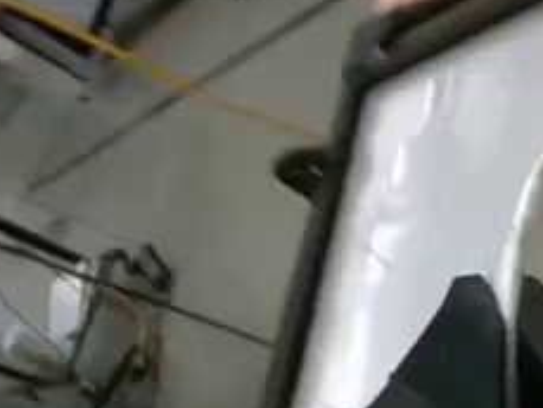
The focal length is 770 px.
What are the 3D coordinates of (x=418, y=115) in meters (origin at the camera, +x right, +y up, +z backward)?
(0.122, 0.073, -0.622)

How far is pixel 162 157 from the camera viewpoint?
404.4cm

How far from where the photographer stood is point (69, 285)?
358.0 cm

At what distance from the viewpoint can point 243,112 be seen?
350.5 centimetres

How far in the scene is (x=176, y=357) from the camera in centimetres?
285.9

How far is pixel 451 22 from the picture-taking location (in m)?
0.629

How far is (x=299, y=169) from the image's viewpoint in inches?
27.77

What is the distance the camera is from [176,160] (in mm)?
3869

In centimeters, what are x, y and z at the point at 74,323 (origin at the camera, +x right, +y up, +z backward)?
(-78.8, -49.4, -339.9)

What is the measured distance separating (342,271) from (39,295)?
3276 millimetres

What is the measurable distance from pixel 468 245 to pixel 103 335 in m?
2.974

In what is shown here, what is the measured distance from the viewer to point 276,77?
3425mm

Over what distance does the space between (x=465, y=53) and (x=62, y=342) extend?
9.870 feet

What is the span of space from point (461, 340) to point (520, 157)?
17.39 inches

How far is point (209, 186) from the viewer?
3.384 m

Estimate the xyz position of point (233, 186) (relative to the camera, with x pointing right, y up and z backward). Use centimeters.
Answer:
(-13.7, 7.3, -318.6)

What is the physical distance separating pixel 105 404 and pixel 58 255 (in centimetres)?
94.7
